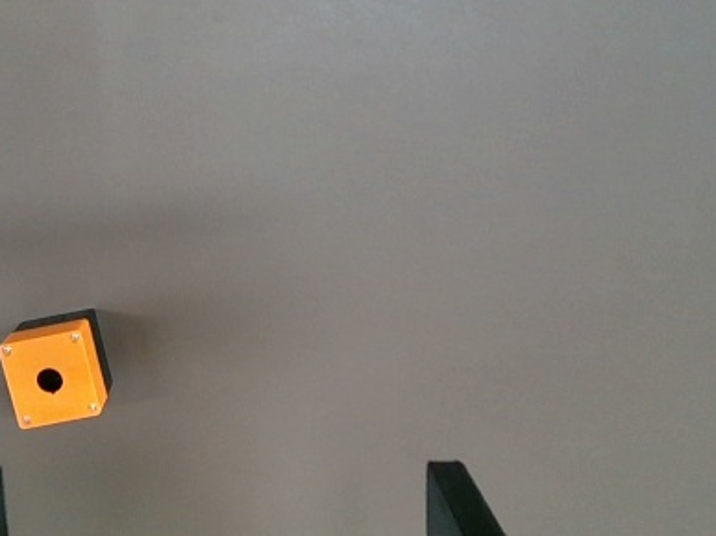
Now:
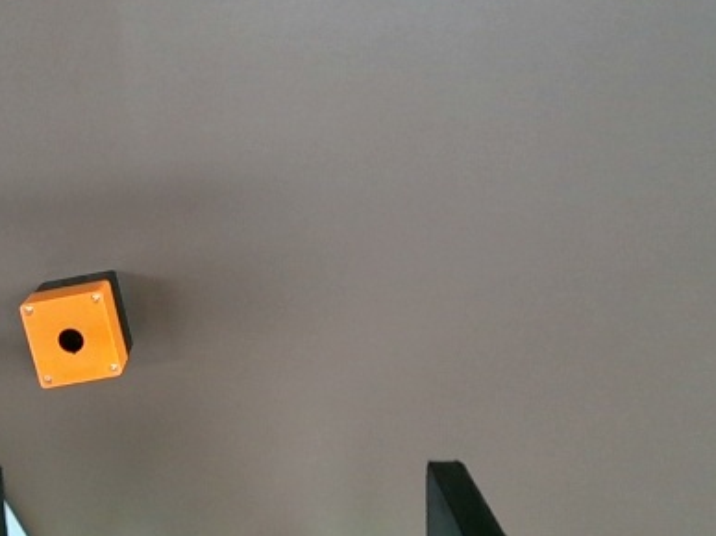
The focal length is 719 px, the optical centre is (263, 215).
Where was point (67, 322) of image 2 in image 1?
[46, 362]
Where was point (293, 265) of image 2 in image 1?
[271, 300]
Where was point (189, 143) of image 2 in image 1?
[167, 181]
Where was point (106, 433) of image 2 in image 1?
[86, 473]
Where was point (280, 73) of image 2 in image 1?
[256, 111]
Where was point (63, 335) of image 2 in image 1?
[42, 375]
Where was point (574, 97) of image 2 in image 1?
[543, 132]
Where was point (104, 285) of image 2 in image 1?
[83, 324]
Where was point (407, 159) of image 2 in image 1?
[383, 195]
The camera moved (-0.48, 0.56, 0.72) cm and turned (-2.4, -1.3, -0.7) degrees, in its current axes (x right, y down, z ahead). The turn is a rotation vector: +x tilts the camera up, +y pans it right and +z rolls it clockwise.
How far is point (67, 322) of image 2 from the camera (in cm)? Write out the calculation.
Same point in image 1: (46, 362)
Lens distortion: small
With the camera's turn undone = (46, 362) rotated by (2.4, 1.3, 0.7) degrees = (64, 328)
Disparity in y = 328 - 322 = 6 px, too small to triangulate
Estimated depth ≈ 60.2 cm
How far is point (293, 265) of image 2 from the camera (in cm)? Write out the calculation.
Same point in image 1: (271, 300)
Lens distortion: small
With the camera's turn undone = (271, 300) rotated by (2.4, 1.3, 0.7) degrees = (286, 270)
Disparity in x = 286 - 293 = -7 px, too small to triangulate
Estimated depth ≈ 65.7 cm
